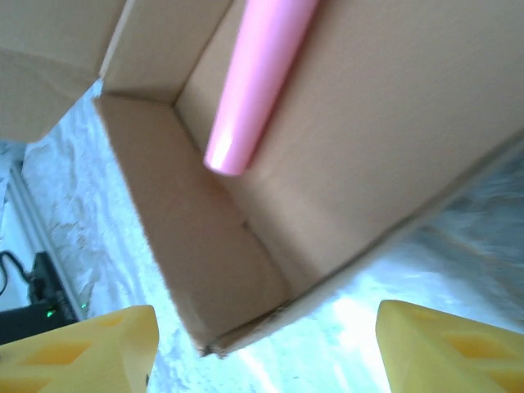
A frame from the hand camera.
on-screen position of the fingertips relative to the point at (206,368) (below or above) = above
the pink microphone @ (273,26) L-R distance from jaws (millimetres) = right: 3
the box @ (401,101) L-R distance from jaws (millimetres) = right: 54
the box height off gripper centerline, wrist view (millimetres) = up: 52
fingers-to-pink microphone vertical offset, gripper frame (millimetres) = up: 79
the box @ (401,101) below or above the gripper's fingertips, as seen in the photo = above
